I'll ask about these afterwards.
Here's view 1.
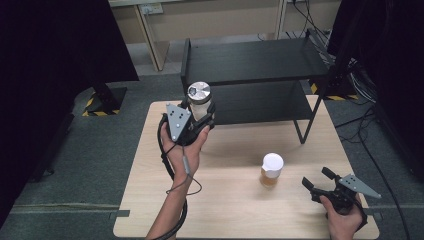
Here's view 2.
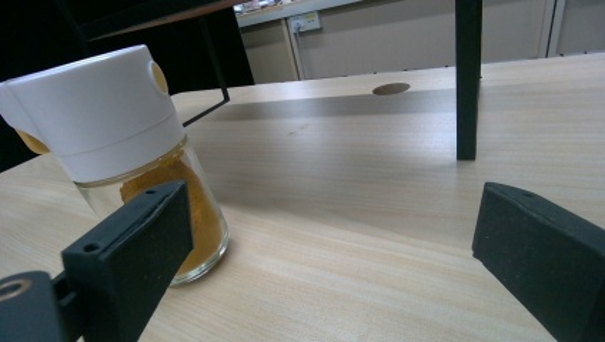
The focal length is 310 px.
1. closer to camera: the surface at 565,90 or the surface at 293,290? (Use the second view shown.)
The surface at 293,290.
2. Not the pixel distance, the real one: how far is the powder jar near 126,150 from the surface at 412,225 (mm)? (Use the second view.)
169 mm.
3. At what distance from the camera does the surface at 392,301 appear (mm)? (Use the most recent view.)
154 mm.
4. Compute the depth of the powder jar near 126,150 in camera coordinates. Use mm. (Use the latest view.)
146 mm.
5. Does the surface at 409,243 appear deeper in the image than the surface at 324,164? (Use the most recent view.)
No.
